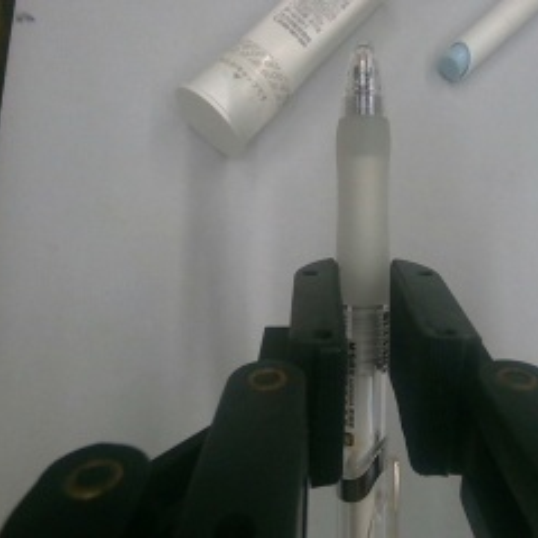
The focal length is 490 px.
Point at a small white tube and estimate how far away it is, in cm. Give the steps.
Position in the image: (236, 95)
Edges: (251, 31), (304, 80)
Span in pixels = sqrt((304 - 251)**2 + (80 - 31)**2) = 72 px
Physical span ~ 2.1 cm
Depth = focal length * physical span / span in pixels = 490 * 2.1 / 72 = 14.3 cm
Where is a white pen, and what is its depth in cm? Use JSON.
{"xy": [471, 39], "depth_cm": 17.8}
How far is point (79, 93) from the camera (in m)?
0.155
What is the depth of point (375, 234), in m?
0.100
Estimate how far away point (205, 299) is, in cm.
15.6
